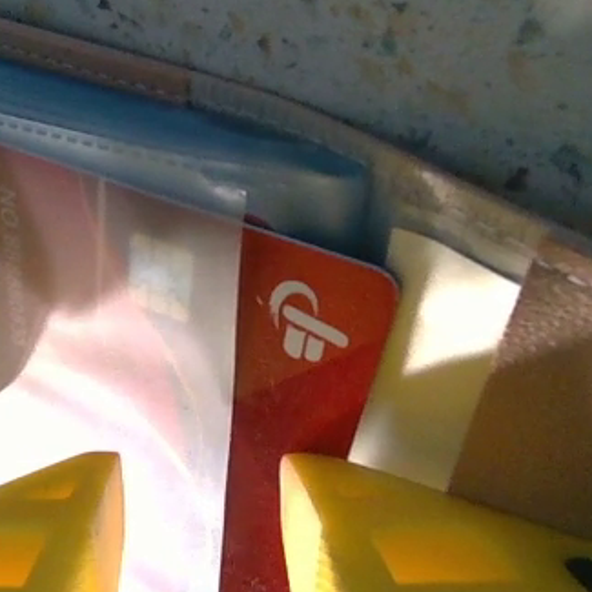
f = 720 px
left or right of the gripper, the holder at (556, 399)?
right

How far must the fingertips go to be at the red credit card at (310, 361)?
26 mm

